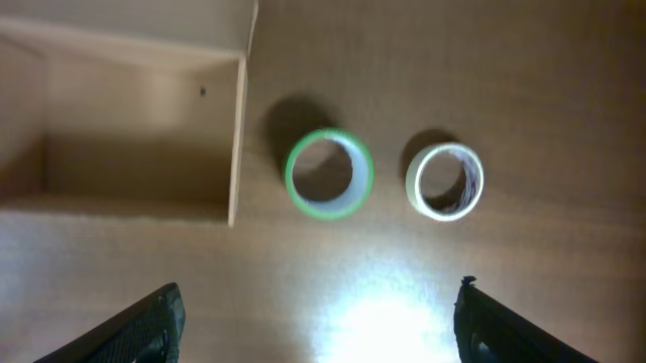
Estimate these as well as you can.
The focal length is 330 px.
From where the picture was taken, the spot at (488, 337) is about eight centimetres away.
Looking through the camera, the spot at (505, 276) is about forty-five centimetres away.
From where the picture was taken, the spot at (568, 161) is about forty-five centimetres away.
